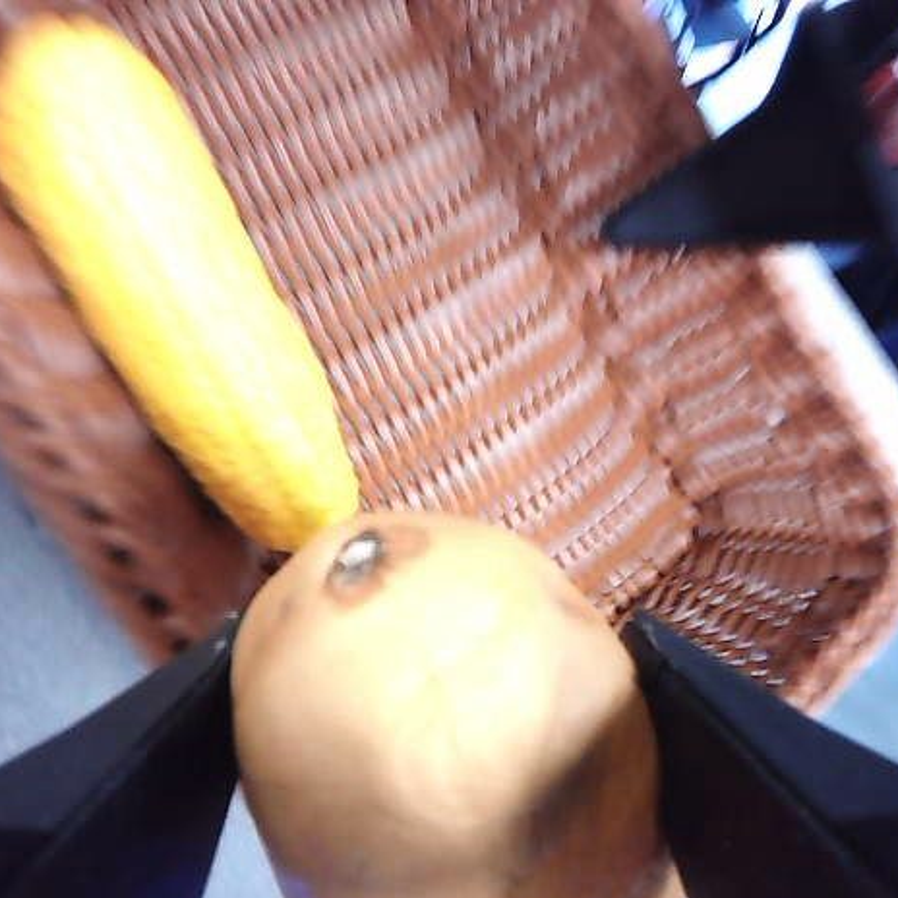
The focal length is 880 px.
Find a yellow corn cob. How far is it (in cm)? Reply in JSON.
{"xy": [97, 153], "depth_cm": 23.4}
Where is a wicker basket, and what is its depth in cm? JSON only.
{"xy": [749, 537], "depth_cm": 31.2}
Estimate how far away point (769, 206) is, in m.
0.228
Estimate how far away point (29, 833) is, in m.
0.081
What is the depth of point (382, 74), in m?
0.287
